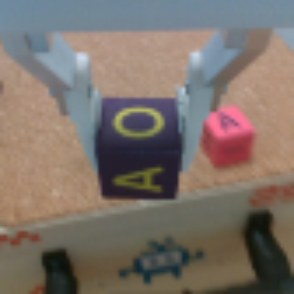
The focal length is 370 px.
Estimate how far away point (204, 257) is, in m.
0.40
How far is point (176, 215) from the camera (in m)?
0.33
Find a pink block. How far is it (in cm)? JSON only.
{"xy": [229, 138], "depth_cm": 30.3}
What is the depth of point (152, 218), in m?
0.33
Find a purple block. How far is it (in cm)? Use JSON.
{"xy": [138, 148], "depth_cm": 16.3}
